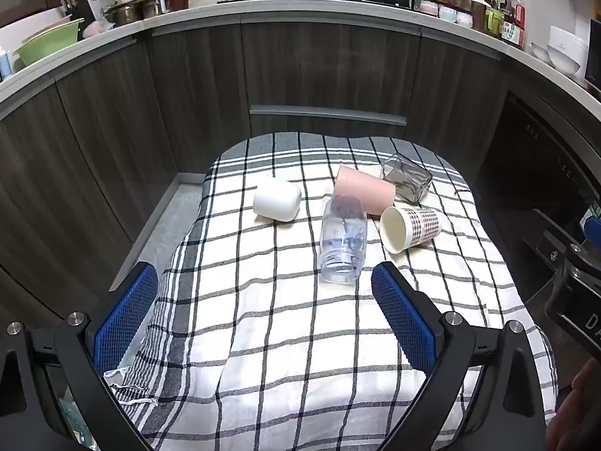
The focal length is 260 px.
[request] Facing the camera, which way do I nudge the white cup seen at 277,198 so it gets nearer the patterned paper cup seen at 411,229, my left or right?
Options: right | left
[reply] left
[request] If a robot used the patterned paper cup seen at 411,229's position as its estimate of where the white cup seen at 277,198 is, which way would that estimate be off in the image, left or right?
Options: left | right
[reply] right
